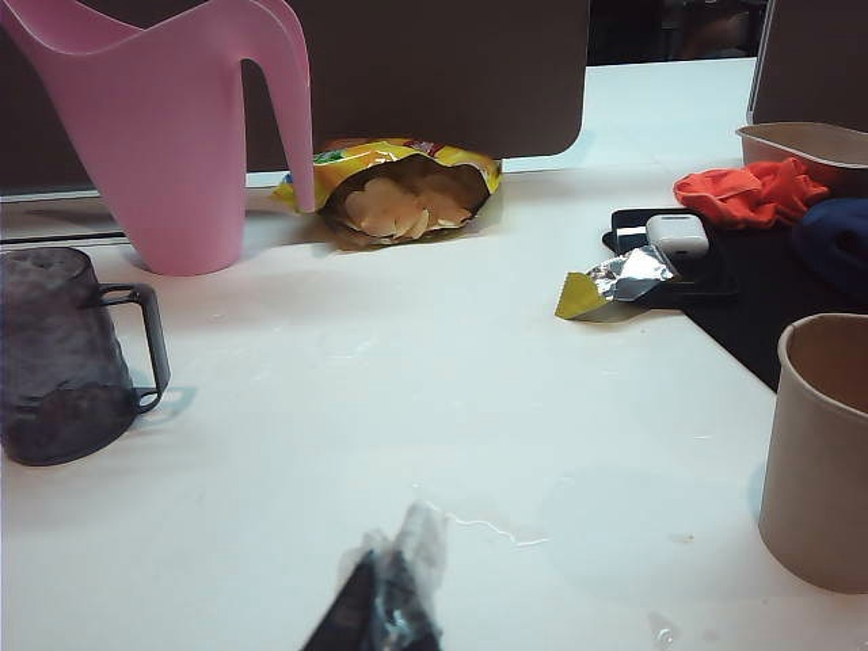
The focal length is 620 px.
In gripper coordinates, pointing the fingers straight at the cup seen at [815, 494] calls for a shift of 5.8 inches to the right and 3.7 inches down.
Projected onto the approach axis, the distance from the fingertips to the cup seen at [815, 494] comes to 4.2 inches.
